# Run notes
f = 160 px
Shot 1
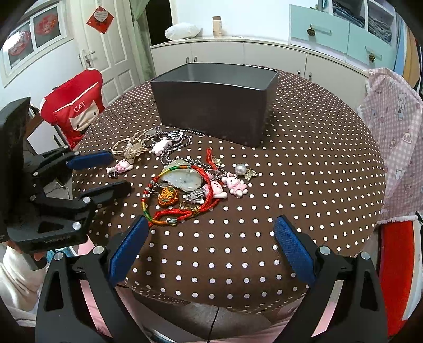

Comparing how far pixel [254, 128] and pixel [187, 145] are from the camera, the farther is pixel [187, 145].
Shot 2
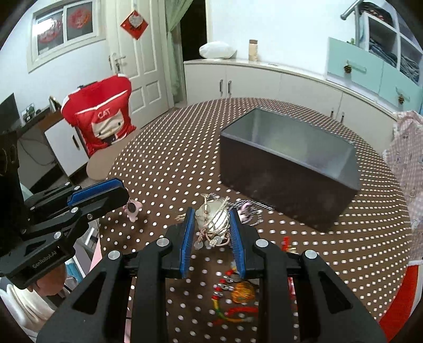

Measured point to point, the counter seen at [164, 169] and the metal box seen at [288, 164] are 15.9 centimeters apart.
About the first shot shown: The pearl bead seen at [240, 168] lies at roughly 14.8 centimeters from the camera.
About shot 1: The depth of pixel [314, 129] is 19.2 centimeters.
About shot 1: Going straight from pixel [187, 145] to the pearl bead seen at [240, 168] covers 7.1 centimeters.
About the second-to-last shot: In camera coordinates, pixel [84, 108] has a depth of 69.1 centimeters.
